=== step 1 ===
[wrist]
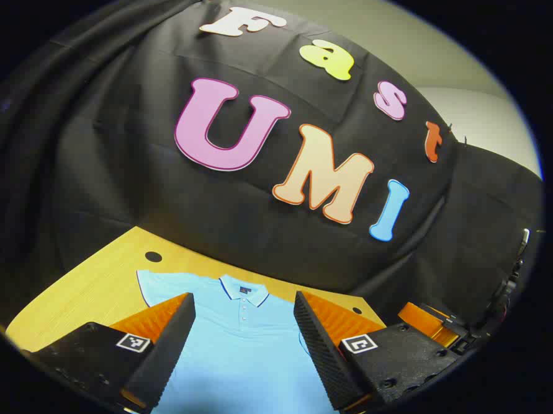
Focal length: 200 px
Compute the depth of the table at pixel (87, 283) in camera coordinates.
Roughly 24.6cm.
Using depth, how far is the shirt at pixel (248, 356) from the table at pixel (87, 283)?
Roughly 39.2cm.
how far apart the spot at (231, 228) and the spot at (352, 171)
Roughly 45.8cm.
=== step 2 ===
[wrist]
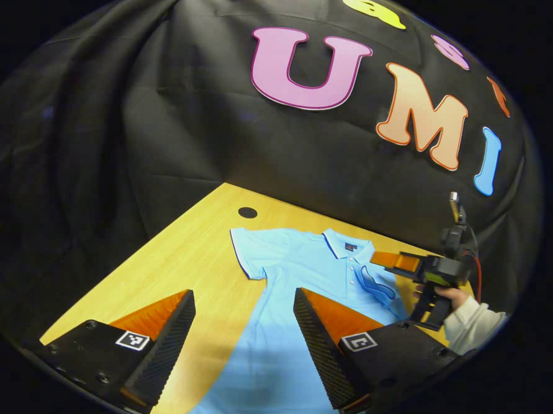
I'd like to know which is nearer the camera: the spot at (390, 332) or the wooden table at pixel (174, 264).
The spot at (390, 332).
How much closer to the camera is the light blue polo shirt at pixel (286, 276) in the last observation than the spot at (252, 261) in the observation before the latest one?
30.0cm.
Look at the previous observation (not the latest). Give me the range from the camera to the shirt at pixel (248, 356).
Roughly 29.6cm.
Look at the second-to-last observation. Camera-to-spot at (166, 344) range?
Roughly 6.6cm.
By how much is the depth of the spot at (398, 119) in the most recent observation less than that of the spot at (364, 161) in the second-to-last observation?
22.0cm.
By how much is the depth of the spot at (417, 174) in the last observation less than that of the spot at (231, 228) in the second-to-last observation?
15.1cm.
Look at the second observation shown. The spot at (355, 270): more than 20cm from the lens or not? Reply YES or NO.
YES.
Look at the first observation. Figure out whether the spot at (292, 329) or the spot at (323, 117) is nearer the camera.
The spot at (292, 329).
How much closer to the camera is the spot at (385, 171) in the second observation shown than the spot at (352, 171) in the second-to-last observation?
13.3cm.
